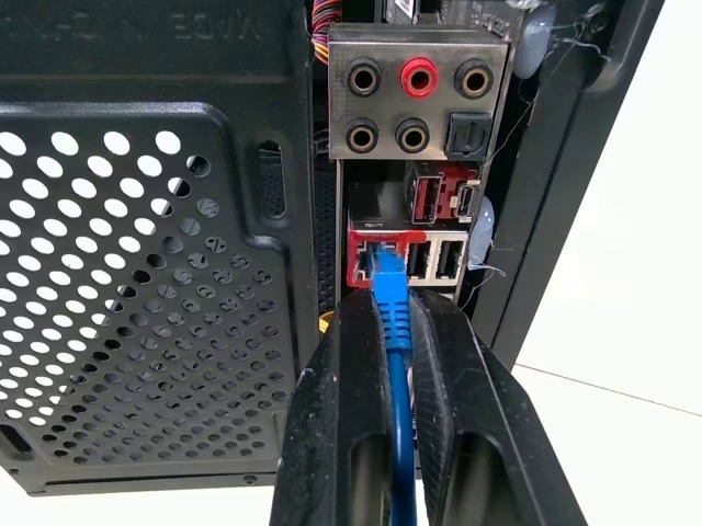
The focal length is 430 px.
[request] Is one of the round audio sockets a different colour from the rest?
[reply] Yes, one of the round sockets is red while the others are dark.
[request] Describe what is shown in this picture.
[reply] A black gripper holds a blue cable whose plug is at a port on the back of a black computer case, below a metal panel of round audio sockets.
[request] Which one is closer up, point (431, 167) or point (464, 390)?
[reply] point (464, 390)
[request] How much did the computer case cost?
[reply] The photo doesn't show the price of the case, so I can't tell.
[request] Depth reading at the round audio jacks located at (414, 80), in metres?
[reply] 0.090 m
